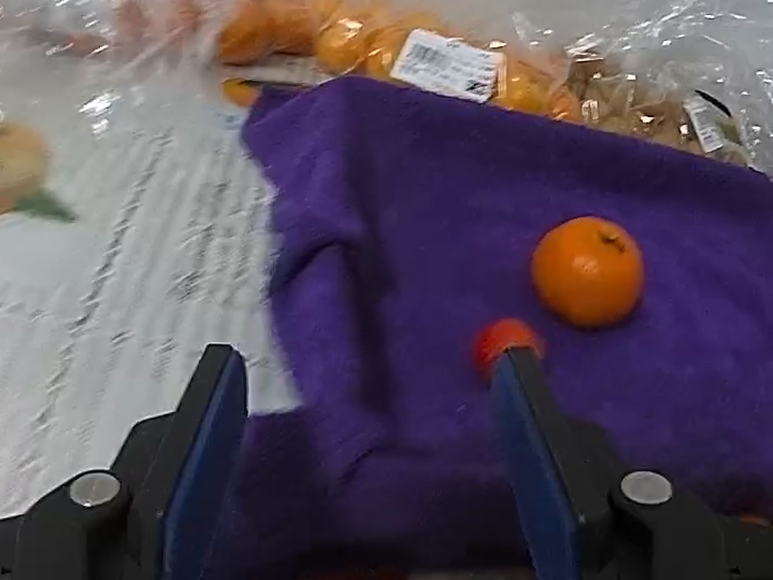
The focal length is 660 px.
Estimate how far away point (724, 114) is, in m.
0.37
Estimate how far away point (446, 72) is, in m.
0.39
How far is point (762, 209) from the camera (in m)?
0.34
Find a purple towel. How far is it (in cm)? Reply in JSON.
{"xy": [412, 207], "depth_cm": 28.3}
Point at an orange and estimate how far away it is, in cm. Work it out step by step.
Pixel: (585, 270)
Edges: (587, 216), (587, 327)
Size in pixels = 327 − 216 = 111 px
Physical size ≈ 4.1 cm
Distance = focal length × physical size / size in pixels = 660 × 4.1 / 111 = 24.4 cm
